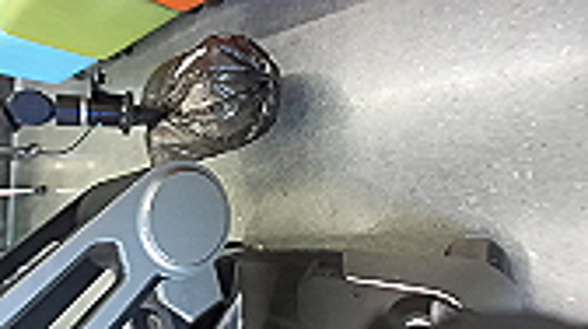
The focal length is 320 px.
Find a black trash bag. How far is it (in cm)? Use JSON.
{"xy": [211, 89], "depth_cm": 63.7}
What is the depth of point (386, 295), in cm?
36.0
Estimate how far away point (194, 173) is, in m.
0.370
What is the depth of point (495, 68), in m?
0.541
